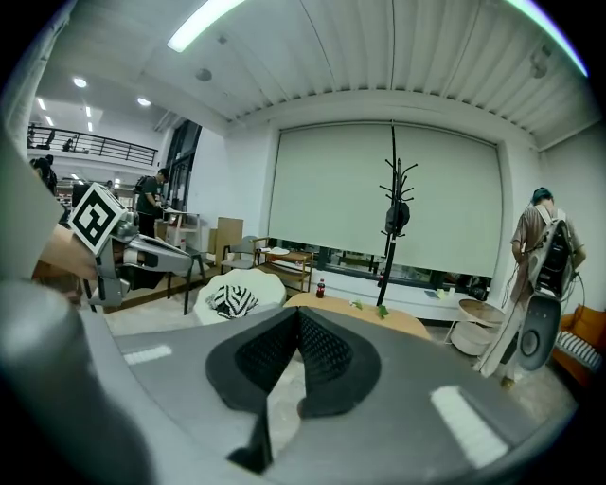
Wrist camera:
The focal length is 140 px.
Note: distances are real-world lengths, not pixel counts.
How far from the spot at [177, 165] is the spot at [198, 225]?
roughly 355 centimetres
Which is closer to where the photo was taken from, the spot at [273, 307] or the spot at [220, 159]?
the spot at [273, 307]
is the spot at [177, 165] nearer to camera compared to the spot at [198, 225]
no
